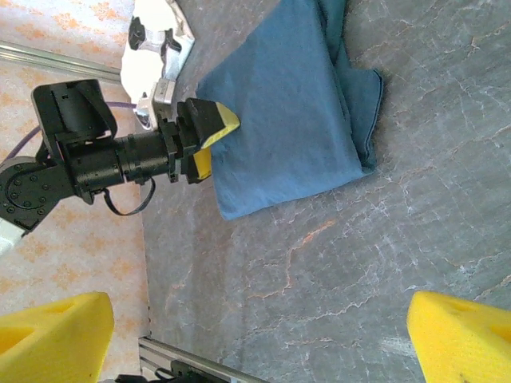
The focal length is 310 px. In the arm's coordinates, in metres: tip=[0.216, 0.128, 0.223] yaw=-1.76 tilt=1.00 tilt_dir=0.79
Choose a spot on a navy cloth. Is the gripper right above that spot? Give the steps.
Navy cloth: at (306, 108)
Where the gripper would land: (489, 244)
Offset right in the picture ~ -0.146 m
Offset up in the picture ~ 0.126 m
Picture right, in the arm's axes = (cos(yaw), sin(yaw)) = (cos(-1.76), sin(-1.76)) = (-0.188, -0.982)
Picture up, in the arm's axes = (-sin(yaw), cos(yaw)) = (0.982, -0.188)
Move = offset right * picture right + offset up * picture up = -0.146 * (-0.188, -0.982) + 0.126 * (0.982, -0.188) = (0.151, 0.120) m
Goal = tip + move = (0.216, 0.128) + (0.151, 0.120) = (0.367, 0.248) m
Distance to move = sqrt(0.151**2 + 0.120**2) = 0.193 m
Lined up (within 0.02 m)? 0.193 >= 0.02, so no
